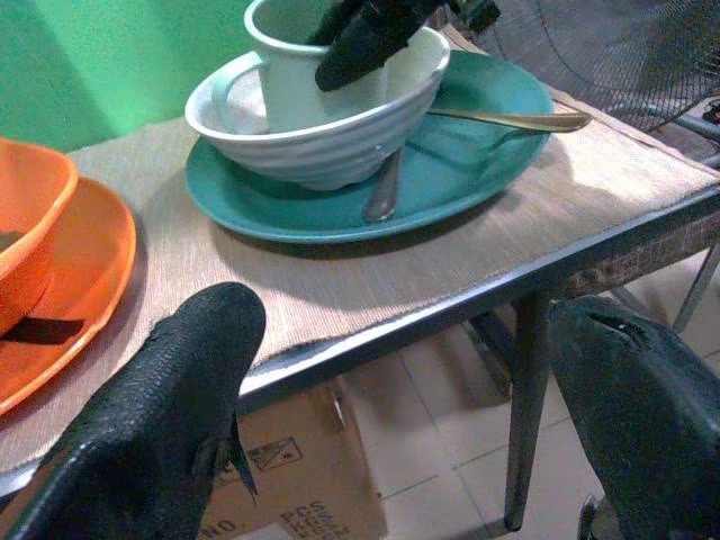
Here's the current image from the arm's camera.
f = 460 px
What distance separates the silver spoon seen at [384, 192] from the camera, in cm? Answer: 26.0
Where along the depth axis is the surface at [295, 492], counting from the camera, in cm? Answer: 55.8
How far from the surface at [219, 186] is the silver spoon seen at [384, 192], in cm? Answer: 9.7
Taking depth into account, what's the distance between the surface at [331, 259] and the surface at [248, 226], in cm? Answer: 4.6
